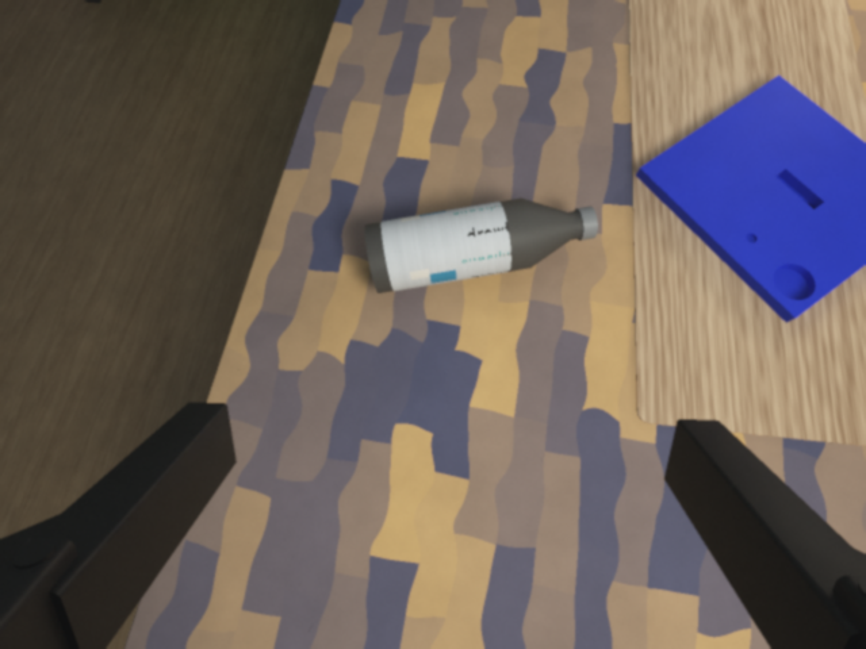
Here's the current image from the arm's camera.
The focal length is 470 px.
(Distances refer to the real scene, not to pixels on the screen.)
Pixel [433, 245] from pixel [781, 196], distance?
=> About 344 mm
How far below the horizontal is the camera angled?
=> About 71 degrees
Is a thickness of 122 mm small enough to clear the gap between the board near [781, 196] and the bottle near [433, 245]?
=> Nope
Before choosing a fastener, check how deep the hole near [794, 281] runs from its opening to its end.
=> About 10 mm
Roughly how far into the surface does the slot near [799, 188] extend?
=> About 12 mm
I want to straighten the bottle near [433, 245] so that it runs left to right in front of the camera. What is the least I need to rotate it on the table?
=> About 9 degrees
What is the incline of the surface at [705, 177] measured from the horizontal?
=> About 0 degrees
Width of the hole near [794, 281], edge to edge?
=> About 36 mm
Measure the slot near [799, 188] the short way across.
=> About 14 mm
